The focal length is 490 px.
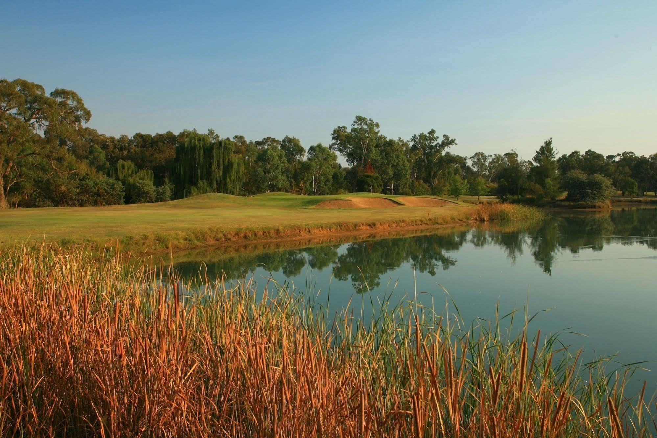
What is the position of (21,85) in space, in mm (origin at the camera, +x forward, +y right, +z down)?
(35219, -22241, -9704)

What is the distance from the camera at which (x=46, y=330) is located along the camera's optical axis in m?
4.09

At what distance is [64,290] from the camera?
15.4ft

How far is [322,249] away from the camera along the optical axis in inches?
685

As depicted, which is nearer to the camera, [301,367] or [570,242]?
[301,367]

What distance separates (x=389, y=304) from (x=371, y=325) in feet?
11.5

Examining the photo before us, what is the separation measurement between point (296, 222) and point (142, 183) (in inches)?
1031

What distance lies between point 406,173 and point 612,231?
38.6 metres

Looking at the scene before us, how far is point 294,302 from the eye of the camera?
6.15 metres

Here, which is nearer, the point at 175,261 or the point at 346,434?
the point at 346,434

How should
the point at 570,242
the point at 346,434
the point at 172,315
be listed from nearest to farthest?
the point at 346,434 → the point at 172,315 → the point at 570,242

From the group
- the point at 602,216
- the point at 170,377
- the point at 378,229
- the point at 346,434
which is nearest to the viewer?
the point at 346,434

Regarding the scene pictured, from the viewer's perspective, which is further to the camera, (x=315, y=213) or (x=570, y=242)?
(x=315, y=213)

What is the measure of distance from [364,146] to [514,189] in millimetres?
21559

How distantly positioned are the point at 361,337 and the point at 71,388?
7.44 feet

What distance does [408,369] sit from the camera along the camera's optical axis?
3408mm

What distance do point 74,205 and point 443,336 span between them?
41.6 metres

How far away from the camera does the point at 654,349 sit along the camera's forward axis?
658 centimetres

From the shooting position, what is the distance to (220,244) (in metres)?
17.8

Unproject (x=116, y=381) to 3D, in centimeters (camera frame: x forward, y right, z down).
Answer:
(338, -147, 113)

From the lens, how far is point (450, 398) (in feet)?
7.32

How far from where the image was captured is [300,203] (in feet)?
117

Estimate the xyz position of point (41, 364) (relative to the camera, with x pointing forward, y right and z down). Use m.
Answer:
(3.79, -2.23, 1.13)
